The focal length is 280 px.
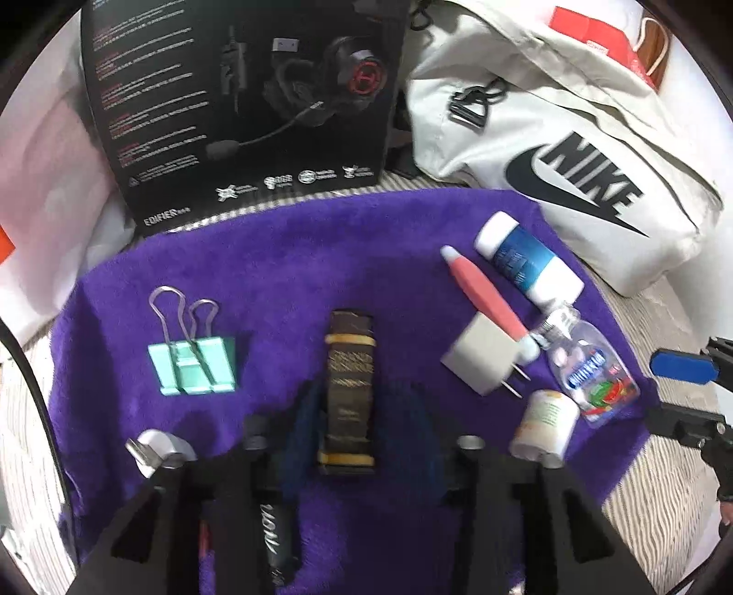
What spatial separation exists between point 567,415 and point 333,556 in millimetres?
124

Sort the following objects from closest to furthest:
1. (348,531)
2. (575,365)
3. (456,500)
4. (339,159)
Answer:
(456,500)
(348,531)
(575,365)
(339,159)

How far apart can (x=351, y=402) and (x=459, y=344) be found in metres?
0.055

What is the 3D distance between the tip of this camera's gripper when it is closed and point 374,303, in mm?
50

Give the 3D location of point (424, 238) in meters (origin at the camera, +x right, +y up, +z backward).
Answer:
(0.041, 0.052, -0.178)

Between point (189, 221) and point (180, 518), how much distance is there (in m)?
0.206

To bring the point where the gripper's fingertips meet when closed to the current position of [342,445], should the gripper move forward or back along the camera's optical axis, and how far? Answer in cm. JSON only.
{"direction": "back", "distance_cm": 2.3}

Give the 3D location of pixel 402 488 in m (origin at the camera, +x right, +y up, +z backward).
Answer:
(0.018, -0.076, -0.108)

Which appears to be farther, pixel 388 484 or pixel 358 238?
pixel 358 238

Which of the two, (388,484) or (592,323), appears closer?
(388,484)

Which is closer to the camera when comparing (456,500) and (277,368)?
(456,500)

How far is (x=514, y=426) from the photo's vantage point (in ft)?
0.413

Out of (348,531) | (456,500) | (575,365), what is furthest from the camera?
(575,365)

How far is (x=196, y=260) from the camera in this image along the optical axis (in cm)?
13.5

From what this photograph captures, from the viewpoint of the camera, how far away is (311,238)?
155 millimetres

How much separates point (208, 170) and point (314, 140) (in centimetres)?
7.8

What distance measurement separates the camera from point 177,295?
13.6 centimetres

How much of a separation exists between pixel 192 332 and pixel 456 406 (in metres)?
0.143

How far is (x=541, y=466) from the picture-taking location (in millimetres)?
61

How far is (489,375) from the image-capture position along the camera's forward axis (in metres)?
0.117

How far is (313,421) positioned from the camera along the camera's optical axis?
9.8 centimetres

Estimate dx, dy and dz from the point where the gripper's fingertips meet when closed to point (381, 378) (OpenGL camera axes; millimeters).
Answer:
(9, 5, -4)

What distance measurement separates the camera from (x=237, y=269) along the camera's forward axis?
5.77 inches

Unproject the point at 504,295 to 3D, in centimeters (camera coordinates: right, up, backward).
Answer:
(9.4, 1.5, -17.0)

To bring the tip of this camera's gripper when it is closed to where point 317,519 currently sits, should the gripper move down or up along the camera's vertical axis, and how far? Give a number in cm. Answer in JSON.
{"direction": "down", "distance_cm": 5.2}

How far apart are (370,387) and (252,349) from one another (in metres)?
0.062

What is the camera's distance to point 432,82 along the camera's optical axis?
0.525 feet
